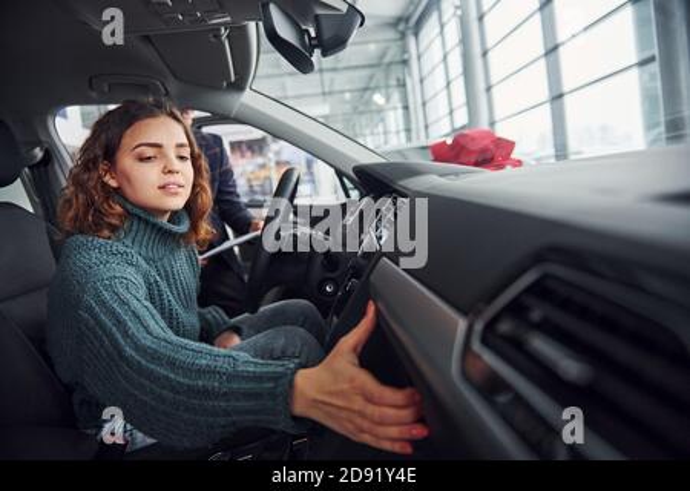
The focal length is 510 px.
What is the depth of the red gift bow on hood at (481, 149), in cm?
179.8
